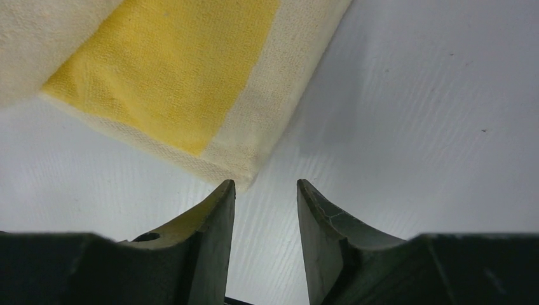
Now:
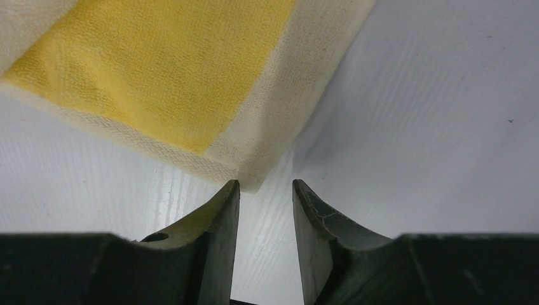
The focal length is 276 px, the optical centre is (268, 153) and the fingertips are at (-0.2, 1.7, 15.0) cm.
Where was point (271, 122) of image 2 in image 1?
[256, 128]
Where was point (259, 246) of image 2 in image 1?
[267, 246]
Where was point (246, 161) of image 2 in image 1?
[236, 163]
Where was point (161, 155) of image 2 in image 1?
[165, 156]
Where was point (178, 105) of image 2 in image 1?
[176, 112]
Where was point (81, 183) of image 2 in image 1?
[106, 182]
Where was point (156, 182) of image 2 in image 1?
[168, 183]
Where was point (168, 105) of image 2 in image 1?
[169, 113]
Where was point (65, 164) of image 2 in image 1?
[94, 165]
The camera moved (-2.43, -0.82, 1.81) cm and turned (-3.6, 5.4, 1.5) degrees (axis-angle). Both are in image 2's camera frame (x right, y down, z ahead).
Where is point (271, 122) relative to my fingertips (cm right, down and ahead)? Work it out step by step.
Match in image 1: (256, 128)
Lens distortion: small
With the camera's turn undone = (256, 128) rotated by (3.6, -5.4, -1.5) degrees = (229, 111)
Shift in x = 229 - 271 = -42 px
Pixels from centre = 229 - 268 = -39 px
Depth = (focal length * move right - pixels from centre * move ahead) / shift = (276 * (-2.43) - (-39) * 1.81) / (-42) = (-670.68 - (-70.59)) / (-42) = -600.09 / (-42) = 14.3 cm
Right of the camera = (x - centre x) * depth / focal length = (271 - 268) * 14.3 / 276 = 0.2 cm
Down from the camera = (y - centre y) * depth / focal length = (122 - 153) * 14.3 / 276 = -1.6 cm
Offset = (right, down, depth) - fingertips = (0.2, -1.6, 14.3) - (-0.2, 1.7, 15.0) = (0.4, -3.3, -0.7) cm
Between the fingers? no
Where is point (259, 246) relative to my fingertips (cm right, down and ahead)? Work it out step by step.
Match in image 1: (267, 246)
Lens distortion: small
With the camera's turn undone = (267, 246) rotated by (3.6, -5.4, -1.5) degrees = (243, 228)
Shift in y = 228 - 246 = -18 px
Pixels from centre = 228 - 153 = 75 px
Depth = (focal length * move down - pixels from centre * move ahead) / shift = (276 * (-0.82) - 75 * 1.81) / (-18) = (-226.32 - 135.75) / (-18) = -362.07 / (-18) = 20.1 cm
Right of the camera = (x - centre x) * depth / focal length = (259 - 268) * 20.1 / 276 = -0.7 cm
Down from the camera = (y - centre y) * depth / focal length = (246 - 153) * 20.1 / 276 = 6.8 cm
Offset = (right, down, depth) - fingertips = (-0.7, 6.8, 20.1) - (-0.2, 1.7, 15.0) = (-0.5, 5.1, 5.1) cm
Between the fingers? no
